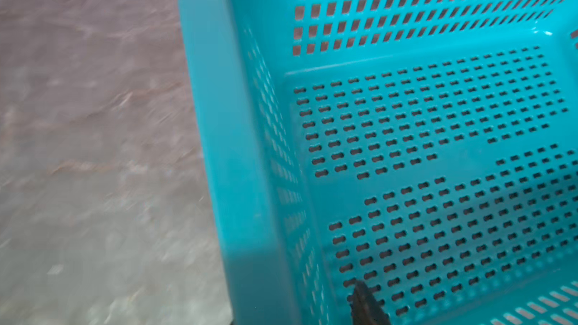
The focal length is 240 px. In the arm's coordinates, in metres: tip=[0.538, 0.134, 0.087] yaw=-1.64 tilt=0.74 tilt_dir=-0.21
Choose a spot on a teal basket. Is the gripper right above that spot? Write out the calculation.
Teal basket: pixel (425, 94)
Spot straight below the gripper: (290, 272)
Offset right in the picture: about 0.104 m
Offset up in the picture: about 0.120 m
Picture right, in the arm's axes = (cos(yaw), sin(yaw)) = (cos(-1.64), sin(-1.64)) = (-0.069, -0.998)
Picture up, in the arm's axes = (-sin(yaw), cos(yaw)) = (0.998, -0.069)
Move = offset right * picture right + offset up * picture up = 0.104 * (-0.069, -0.998) + 0.120 * (0.998, -0.069) = (0.113, -0.112) m
Target = tip + move = (0.538, 0.134) + (0.113, -0.112) = (0.651, 0.022) m
Distance to move = sqrt(0.113^2 + (-0.112)^2) = 0.159 m
Lined up (within 0.02 m)? 0.159 >= 0.02, so no
